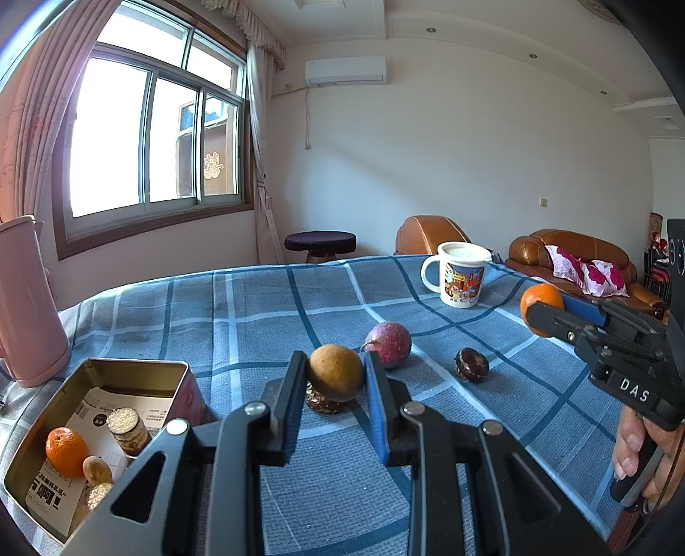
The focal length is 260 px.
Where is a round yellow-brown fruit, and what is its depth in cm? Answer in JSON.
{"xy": [336, 369], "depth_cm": 10.5}
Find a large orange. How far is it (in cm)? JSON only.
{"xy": [548, 294], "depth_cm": 13.5}
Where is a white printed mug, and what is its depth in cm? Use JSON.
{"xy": [462, 261], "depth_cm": 38.1}
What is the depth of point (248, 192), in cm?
216.3
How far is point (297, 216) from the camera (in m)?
2.54
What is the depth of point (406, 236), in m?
1.70
